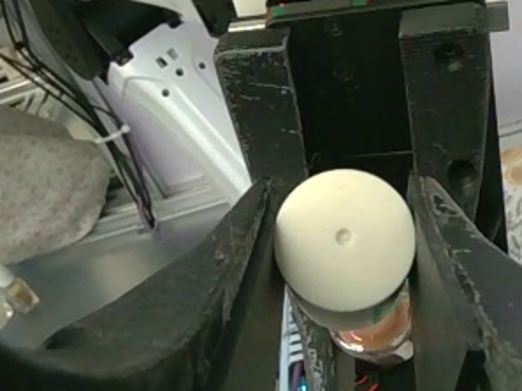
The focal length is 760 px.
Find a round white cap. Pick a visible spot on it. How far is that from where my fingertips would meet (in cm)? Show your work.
Where the fingertips would meet: pixel (345, 194), depth ≈ 14.9 cm
Round white cap: pixel (345, 224), depth ≈ 12.2 cm
Forward = object depth - fingertip depth = 12.2 - 14.9 = -2.7 cm
Right of the fingertips ≈ 0.0 cm
Down from the fingertips ≈ 0.2 cm
Total distance = √(forward² + right² + down²) = √((-2.7)² + 0.0² + 0.2²) = 2.7 cm
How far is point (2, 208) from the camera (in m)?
0.821
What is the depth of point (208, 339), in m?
0.074
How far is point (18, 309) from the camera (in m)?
0.806
